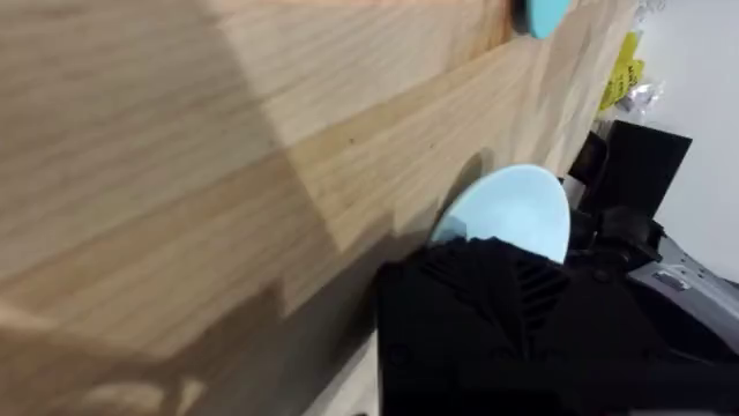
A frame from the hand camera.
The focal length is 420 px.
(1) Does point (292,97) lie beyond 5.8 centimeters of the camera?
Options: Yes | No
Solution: Yes
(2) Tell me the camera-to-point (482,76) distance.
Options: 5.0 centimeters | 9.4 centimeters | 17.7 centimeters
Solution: 17.7 centimeters
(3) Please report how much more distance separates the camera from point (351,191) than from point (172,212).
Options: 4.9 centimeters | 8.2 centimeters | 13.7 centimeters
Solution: 4.9 centimeters
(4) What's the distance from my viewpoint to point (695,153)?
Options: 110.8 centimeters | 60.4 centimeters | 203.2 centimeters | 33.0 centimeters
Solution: 203.2 centimeters
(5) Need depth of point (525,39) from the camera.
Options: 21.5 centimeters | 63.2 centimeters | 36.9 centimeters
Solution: 21.5 centimeters
